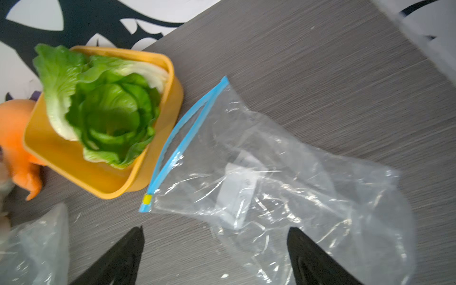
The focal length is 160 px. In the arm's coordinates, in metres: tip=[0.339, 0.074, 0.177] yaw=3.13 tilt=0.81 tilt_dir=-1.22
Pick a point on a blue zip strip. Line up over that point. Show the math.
Blue zip strip: pixel (162, 173)
Where the gripper would land: (256, 210)
Offset right in the picture ≈ -0.130 m
Offset up in the picture ≈ 0.049 m
Picture right, in the arm's axes = (cos(yaw), sin(yaw)) = (cos(3.13), sin(3.13)) = (-1.000, 0.012)
Picture up, in the arm's axes = (-sin(yaw), cos(yaw)) = (-0.012, -1.000)
Move = offset right × picture right + offset up × picture up = -0.130 × (-1.000, 0.012) + 0.049 × (-0.012, -1.000) = (0.129, -0.051) m
Goal = tip + move = (0.339, 0.074) + (0.129, -0.051) = (0.468, 0.023) m
Length of the move = √(0.129² + (-0.051)²) = 0.139 m
Lined up before moving (within 0.02 m)? 0.139 ≥ 0.02, so no
